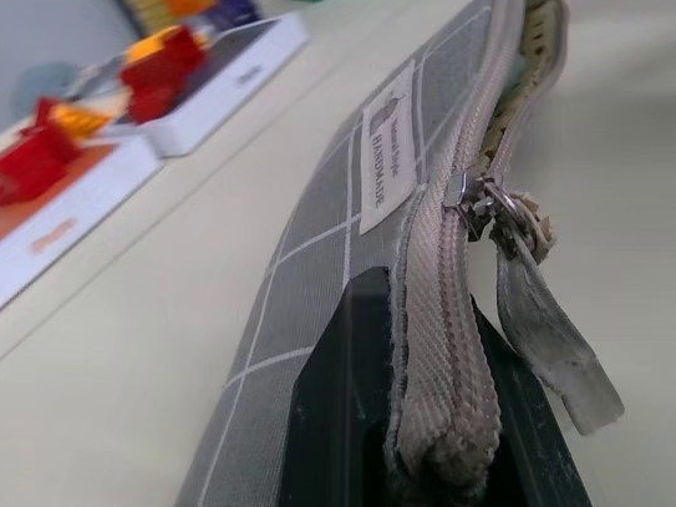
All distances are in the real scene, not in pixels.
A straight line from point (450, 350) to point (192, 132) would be 31 centimeters long.
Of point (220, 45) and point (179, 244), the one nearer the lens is point (179, 244).
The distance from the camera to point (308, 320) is 12 centimeters.
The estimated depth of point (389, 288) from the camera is 8 centimeters.
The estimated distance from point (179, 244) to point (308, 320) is 15 centimeters.
